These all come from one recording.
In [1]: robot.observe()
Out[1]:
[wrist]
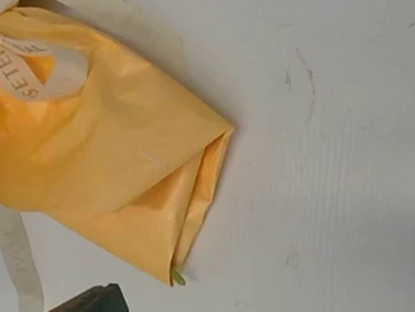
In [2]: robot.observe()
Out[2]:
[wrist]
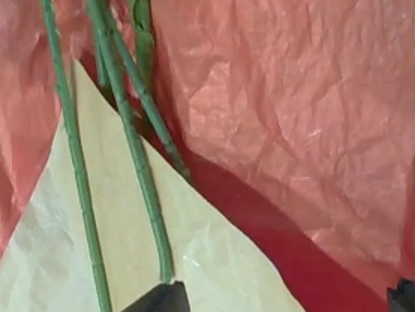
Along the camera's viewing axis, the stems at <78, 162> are 30.2 centimetres out.
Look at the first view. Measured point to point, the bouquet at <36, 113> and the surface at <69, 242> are 10.8 centimetres apart.
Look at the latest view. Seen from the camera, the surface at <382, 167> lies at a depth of 21.2 centimetres.
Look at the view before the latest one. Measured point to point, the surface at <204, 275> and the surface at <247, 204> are 6.2 centimetres apart.
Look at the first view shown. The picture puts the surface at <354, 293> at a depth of 35.5 centimetres.
